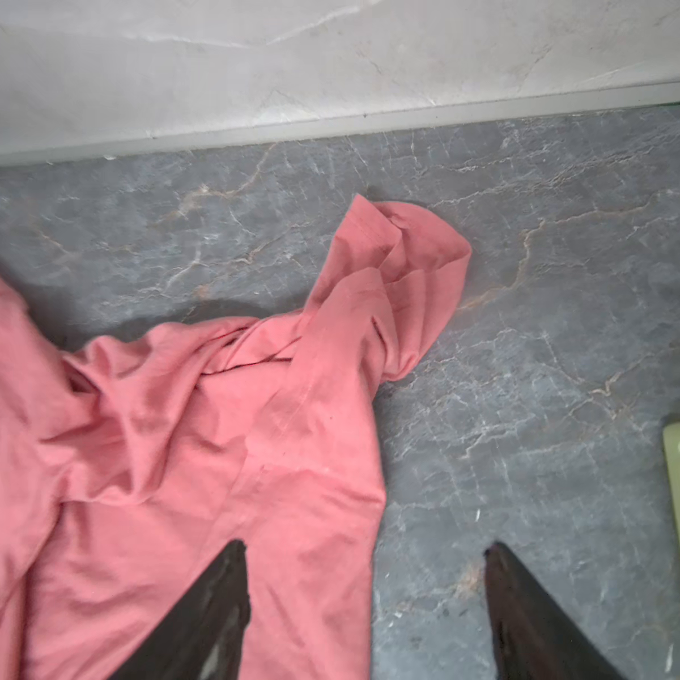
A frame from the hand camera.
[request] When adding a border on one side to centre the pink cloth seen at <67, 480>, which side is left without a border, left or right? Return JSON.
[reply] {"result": "right"}
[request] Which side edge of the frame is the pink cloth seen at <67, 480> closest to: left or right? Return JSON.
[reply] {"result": "left"}
